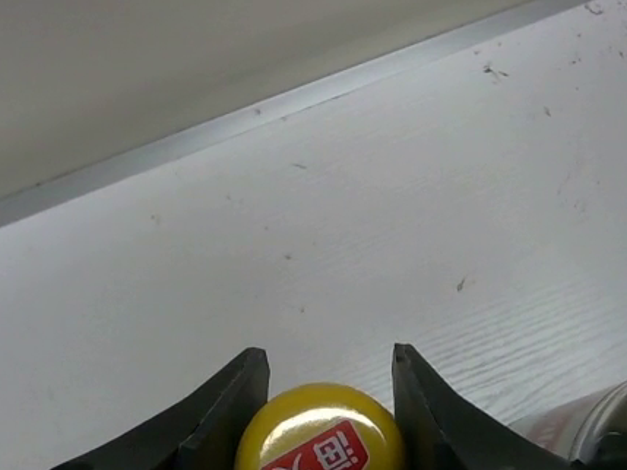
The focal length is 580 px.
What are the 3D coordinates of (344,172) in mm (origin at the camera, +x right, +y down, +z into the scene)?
(18, -36, 342)

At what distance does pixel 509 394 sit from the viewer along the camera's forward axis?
281 millimetres

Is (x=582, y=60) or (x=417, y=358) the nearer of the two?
(x=417, y=358)

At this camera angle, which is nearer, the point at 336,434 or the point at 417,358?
the point at 336,434

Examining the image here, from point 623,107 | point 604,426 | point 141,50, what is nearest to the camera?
point 604,426

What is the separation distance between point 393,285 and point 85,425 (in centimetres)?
17.9

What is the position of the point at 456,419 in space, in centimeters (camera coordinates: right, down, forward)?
(2.3, 3.0, 8.9)

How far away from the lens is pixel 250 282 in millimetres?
321

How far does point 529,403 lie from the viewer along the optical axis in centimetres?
27.8

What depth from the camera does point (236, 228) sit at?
0.336 meters

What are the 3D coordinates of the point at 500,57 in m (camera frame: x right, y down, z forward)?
(0.117, -0.111, 0.362)

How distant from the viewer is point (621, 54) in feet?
1.161

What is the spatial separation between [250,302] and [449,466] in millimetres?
252

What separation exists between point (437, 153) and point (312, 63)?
9.6 centimetres

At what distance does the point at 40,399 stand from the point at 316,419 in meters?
0.262

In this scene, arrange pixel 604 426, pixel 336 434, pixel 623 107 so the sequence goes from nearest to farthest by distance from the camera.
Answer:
pixel 336 434 → pixel 604 426 → pixel 623 107

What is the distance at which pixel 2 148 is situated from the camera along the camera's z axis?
0.339m

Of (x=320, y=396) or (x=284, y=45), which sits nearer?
(x=320, y=396)

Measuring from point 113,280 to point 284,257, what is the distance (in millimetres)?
98

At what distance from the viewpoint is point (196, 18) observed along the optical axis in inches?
12.07

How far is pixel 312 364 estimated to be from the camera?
0.981 ft

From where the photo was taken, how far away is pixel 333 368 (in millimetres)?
297
